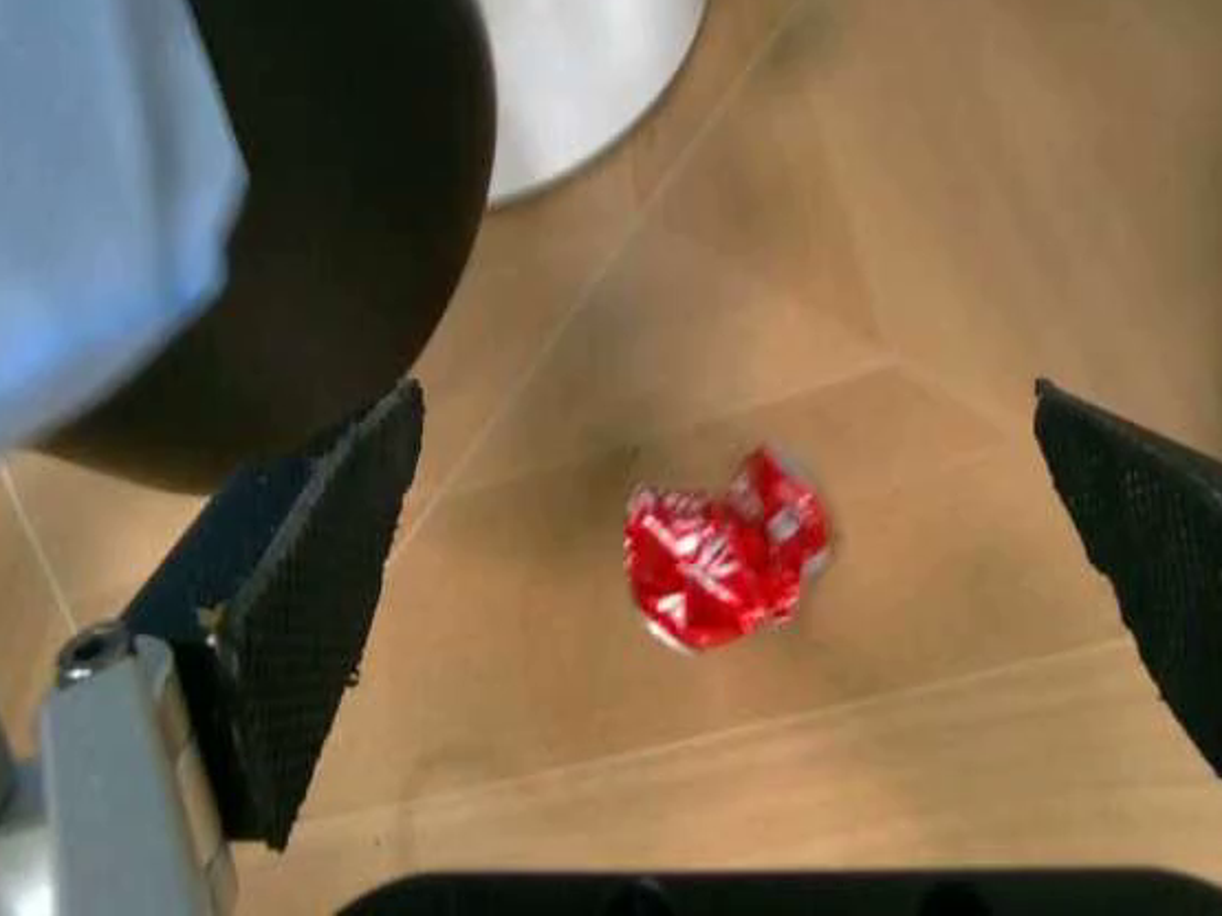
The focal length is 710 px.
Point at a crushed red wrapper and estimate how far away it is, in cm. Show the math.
Pixel: (718, 569)
Edges: (630, 582), (826, 518)
Span in pixels = √((826 − 630)² + (582 − 518)²) = 206 px
Physical span ≈ 9.9 cm
Distance from the camera = focal length × physical span ÷ span in pixels = 710 × 9.9 ÷ 206 = 34.1 cm
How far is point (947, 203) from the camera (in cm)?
46.1
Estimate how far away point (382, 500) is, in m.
0.101
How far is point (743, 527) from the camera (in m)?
0.345
